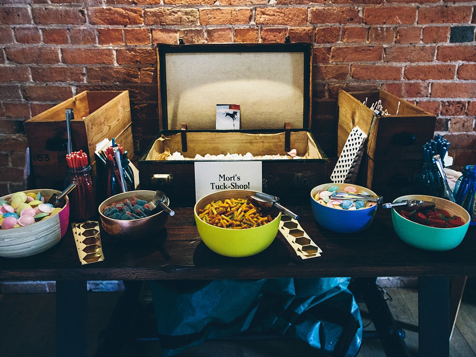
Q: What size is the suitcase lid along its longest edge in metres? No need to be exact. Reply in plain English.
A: close to 0.6 m
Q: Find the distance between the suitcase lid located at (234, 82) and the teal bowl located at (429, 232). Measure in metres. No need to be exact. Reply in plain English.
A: 0.9 m
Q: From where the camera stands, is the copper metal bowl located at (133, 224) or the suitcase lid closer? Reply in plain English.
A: The copper metal bowl is nearer.
